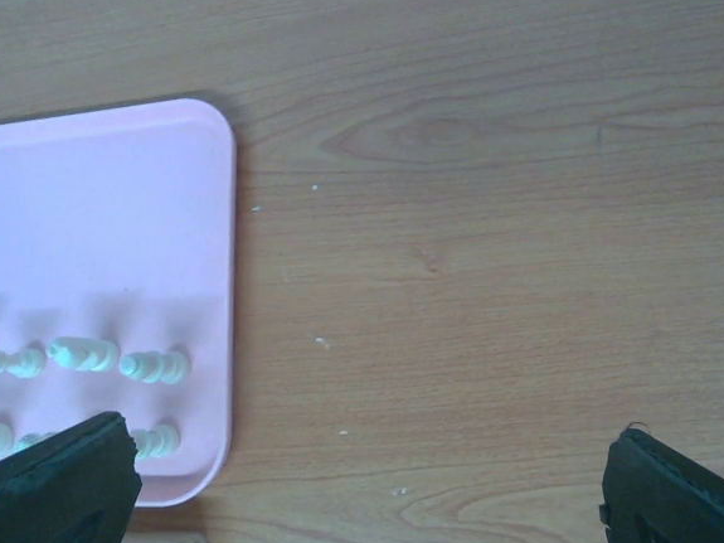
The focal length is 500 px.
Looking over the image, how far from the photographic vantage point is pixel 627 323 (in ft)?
0.756

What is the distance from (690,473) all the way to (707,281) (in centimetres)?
19.7

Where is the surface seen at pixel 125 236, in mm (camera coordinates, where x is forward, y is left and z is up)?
(287, 138, 20)

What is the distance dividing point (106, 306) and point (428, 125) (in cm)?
20.8

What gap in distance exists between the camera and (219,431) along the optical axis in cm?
25.3

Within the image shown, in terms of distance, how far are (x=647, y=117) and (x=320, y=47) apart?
18.6 centimetres

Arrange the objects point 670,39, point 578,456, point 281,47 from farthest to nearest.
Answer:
1. point 281,47
2. point 670,39
3. point 578,456

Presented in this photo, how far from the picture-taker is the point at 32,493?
6.7 cm

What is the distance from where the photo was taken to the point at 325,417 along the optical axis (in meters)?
0.247

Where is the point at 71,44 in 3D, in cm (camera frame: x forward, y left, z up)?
(33.1, 19.5, 15.2)

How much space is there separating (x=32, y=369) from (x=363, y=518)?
198mm

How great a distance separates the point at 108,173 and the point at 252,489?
7.97 inches

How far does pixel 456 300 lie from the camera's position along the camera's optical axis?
248mm

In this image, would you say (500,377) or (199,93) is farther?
(199,93)

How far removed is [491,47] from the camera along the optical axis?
27.5 centimetres

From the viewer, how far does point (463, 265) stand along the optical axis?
0.823 feet

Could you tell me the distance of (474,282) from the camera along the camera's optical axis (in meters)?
0.248

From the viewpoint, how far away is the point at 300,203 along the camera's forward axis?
27.5 centimetres

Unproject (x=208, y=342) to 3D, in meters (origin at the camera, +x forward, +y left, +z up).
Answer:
(0.264, 0.082, -0.038)

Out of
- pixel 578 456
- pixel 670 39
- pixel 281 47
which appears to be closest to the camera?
pixel 578 456

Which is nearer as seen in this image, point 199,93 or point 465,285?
point 465,285

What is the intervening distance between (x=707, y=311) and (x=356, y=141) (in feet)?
0.637
